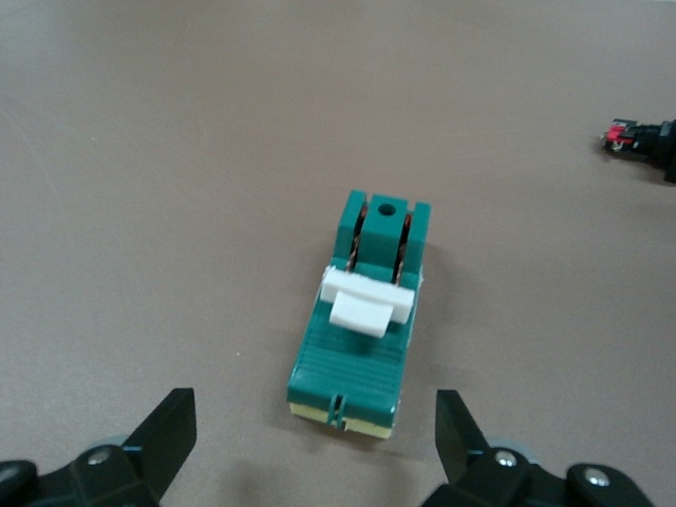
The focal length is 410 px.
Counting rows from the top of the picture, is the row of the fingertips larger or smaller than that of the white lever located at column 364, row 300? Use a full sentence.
The row number is larger for the fingertips.
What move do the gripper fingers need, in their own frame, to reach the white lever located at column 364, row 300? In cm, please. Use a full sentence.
Along the gripper's own axes, the white lever located at column 364, row 300 is offset from the fingertips by 2.0cm to the right, 4.5cm up and 0.5cm forward.
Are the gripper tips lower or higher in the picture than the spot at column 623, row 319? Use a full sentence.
In the picture, the gripper tips appear lower than the spot at column 623, row 319.
